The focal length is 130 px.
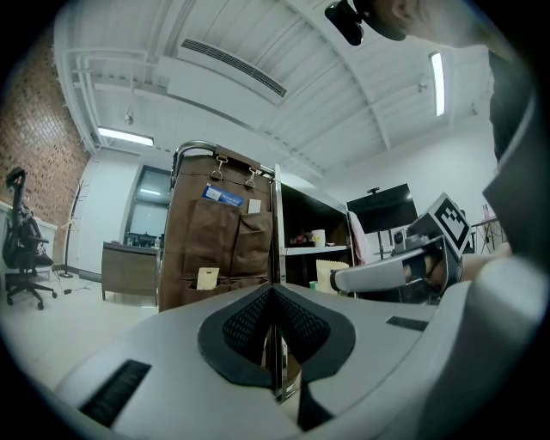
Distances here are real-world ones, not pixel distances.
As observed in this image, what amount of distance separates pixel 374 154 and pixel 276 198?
435.4 centimetres

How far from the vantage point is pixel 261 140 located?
2363 mm

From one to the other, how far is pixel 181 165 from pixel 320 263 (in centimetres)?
41.1

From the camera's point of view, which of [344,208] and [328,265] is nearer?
[328,265]

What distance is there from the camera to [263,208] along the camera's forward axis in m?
0.417

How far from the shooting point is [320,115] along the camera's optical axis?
2.103m

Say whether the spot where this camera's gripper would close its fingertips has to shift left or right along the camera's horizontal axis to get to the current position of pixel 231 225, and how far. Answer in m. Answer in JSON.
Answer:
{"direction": "left", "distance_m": 0.107}

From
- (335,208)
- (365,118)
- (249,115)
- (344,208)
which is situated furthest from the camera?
(365,118)

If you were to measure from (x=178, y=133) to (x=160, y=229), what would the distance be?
2.233 m

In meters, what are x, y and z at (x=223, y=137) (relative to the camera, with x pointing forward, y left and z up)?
(2.146, 0.983, 1.561)

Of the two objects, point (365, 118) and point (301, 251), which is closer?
point (301, 251)

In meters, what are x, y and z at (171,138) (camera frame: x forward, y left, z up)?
(1.851, 1.968, 1.545)

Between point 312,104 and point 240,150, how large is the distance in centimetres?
171.3

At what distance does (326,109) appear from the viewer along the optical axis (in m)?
1.957

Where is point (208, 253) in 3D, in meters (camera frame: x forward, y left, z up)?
(0.269, 0.149, -0.076)

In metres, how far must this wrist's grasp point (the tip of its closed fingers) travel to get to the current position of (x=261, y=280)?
0.280

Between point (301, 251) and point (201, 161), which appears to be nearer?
point (201, 161)

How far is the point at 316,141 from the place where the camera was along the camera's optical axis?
2.804 metres

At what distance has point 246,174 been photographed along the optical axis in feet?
1.292

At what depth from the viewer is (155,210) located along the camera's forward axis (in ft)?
8.379

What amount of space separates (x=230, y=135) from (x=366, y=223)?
12.671ft

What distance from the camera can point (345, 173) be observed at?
12.225 ft

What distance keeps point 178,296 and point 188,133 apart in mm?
2753

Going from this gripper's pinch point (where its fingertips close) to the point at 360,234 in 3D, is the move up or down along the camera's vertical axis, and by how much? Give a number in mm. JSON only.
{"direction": "down", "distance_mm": 75}

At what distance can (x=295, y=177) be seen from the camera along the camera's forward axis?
0.534 meters

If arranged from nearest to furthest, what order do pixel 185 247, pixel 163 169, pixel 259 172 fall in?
pixel 185 247 < pixel 259 172 < pixel 163 169

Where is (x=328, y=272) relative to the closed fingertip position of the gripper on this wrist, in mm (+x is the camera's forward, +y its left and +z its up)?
(27, -54, -8)
